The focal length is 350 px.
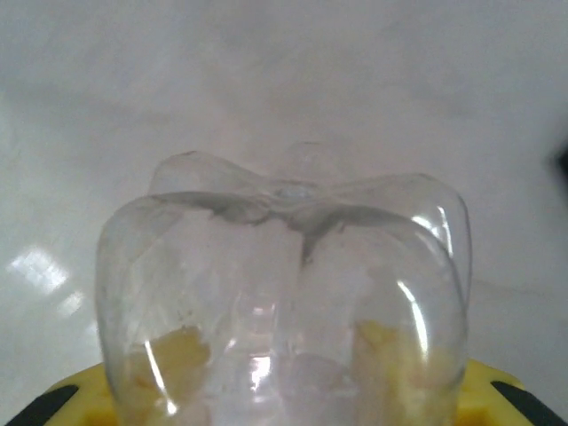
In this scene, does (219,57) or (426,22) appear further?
(426,22)

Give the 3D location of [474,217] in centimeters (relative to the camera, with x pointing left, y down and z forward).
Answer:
(-17.5, 0.3, 31.0)

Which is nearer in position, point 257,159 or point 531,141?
point 257,159

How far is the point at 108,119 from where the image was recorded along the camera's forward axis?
0.773 feet

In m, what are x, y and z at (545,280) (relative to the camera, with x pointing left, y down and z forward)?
(-0.261, 0.064, 0.337)

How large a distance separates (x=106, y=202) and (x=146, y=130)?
0.06 metres

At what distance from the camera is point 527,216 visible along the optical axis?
0.32m

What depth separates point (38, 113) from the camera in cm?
22.6

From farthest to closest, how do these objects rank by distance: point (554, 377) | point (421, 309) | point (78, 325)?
point (554, 377) → point (421, 309) → point (78, 325)

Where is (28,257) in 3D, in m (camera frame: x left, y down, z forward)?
(0.170, 0.030, 0.234)

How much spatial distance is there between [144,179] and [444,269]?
262 mm

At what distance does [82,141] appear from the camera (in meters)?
0.23

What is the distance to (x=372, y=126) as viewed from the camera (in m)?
0.28

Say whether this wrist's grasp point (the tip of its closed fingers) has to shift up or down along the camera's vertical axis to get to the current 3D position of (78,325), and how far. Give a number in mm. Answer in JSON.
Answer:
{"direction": "down", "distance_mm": 44}

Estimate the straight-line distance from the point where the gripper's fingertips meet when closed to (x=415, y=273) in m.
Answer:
0.24

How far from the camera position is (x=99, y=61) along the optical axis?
23.0 cm

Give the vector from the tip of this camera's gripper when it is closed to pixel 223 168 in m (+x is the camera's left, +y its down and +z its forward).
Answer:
(0.042, -0.069, 0.165)

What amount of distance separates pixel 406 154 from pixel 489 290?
0.509 feet

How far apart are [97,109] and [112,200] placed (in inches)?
2.43

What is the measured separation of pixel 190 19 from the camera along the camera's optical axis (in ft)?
0.79

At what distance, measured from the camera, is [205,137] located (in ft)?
0.82

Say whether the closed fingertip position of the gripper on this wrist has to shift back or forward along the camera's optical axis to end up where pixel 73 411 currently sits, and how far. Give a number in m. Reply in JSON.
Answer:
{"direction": "back", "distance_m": 0.038}

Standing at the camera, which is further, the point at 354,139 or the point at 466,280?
the point at 466,280

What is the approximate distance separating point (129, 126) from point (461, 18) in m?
0.28

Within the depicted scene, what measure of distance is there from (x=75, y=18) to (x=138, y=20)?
39 millimetres

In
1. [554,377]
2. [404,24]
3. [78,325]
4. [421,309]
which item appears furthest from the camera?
[554,377]

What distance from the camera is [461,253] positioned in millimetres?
313
